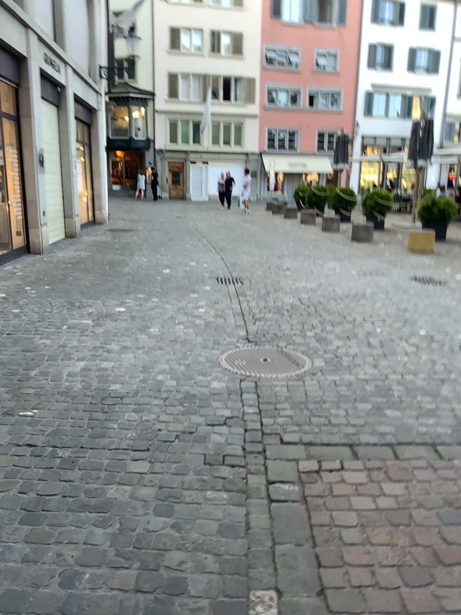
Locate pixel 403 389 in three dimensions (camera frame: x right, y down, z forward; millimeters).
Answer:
(1147, 583, 3363)

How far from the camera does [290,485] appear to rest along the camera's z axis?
7.55 ft

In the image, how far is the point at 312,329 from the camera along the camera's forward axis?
4758mm

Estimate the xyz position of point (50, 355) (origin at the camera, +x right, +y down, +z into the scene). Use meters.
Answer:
(-1.35, 0.41, 3.85)

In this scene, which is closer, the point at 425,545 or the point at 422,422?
the point at 425,545

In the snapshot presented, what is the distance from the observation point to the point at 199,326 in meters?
4.81

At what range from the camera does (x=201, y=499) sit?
7.14 feet

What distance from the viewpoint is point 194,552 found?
6.09 feet

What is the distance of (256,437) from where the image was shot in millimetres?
2750

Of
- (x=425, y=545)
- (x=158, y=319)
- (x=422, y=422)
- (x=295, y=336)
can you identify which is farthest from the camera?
(x=158, y=319)

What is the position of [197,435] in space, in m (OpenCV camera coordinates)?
(-0.18, 0.73, 2.76)

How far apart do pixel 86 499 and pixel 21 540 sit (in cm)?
31

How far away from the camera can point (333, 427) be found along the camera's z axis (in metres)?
2.86

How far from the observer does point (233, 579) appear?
5.71 feet

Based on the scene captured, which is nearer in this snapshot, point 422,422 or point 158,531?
point 158,531

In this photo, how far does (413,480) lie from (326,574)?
754 millimetres

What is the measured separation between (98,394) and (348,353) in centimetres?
200

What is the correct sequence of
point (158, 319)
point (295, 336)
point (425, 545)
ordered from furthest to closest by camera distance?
1. point (158, 319)
2. point (295, 336)
3. point (425, 545)

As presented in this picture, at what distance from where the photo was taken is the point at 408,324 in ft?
15.9

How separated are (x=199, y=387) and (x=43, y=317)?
85.5 inches

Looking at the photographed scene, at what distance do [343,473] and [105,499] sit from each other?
1086mm

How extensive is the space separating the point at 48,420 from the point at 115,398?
0.44 m
